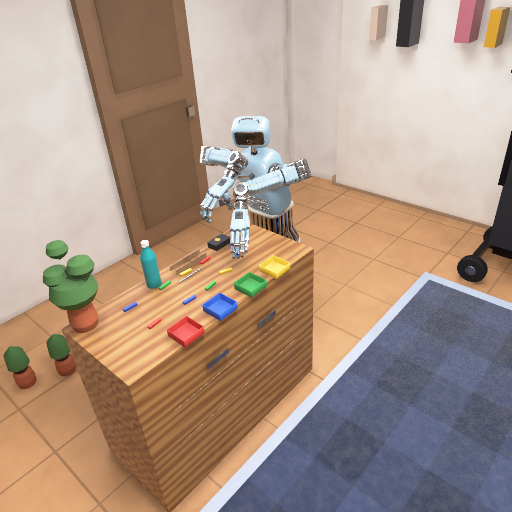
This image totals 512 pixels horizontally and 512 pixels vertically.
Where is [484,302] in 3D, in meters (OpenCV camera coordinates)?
(1.482, 0.301, 2.962)

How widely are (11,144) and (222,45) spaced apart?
1.863 m

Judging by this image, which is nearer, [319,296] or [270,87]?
[319,296]

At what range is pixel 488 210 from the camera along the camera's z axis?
3.649m

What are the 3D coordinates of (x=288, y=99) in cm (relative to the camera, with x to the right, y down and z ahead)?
(32.6, -156.7, 457.6)

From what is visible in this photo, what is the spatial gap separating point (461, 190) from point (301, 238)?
4.450 ft

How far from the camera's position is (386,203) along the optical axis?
4.201 metres

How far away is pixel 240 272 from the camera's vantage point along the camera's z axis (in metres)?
2.025

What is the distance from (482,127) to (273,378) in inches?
98.40

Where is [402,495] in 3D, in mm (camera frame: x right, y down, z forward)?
(630, 1029, 1963)

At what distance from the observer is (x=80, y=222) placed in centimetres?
329.4

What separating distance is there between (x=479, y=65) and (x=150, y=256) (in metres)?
2.769

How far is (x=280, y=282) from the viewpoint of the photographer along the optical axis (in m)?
2.029

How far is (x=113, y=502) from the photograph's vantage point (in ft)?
6.667

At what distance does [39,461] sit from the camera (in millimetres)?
2223

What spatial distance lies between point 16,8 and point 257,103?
218.7cm

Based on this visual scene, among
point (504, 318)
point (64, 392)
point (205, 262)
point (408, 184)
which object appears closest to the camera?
point (205, 262)

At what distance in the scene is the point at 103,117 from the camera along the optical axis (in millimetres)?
3097

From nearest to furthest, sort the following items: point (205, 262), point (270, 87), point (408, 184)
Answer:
point (205, 262), point (408, 184), point (270, 87)

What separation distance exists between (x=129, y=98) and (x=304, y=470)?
102.41 inches

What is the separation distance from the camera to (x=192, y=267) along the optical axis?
2.080m

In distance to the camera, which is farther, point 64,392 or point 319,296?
point 319,296

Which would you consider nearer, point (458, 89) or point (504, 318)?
point (504, 318)
